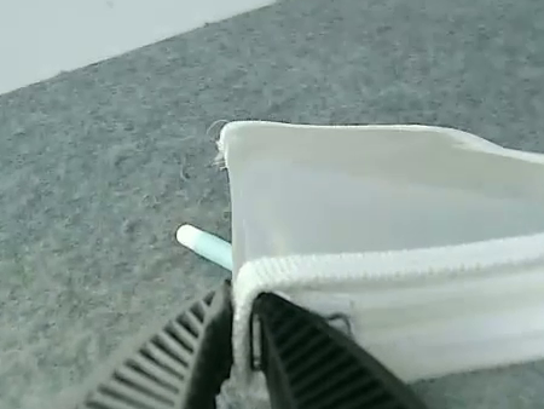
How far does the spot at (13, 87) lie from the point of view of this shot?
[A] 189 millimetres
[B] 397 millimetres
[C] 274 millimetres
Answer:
[B] 397 millimetres
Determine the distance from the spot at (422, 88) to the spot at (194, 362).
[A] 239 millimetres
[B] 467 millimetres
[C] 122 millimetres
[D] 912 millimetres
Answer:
[A] 239 millimetres
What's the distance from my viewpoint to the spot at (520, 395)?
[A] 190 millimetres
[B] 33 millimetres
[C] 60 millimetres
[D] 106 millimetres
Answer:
[A] 190 millimetres
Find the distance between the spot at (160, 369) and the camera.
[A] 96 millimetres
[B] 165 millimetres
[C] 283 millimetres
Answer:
[A] 96 millimetres
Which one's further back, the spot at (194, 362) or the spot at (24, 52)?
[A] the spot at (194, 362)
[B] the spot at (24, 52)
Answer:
[B] the spot at (24, 52)
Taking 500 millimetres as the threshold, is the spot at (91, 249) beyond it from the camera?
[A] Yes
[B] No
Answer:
[B] No
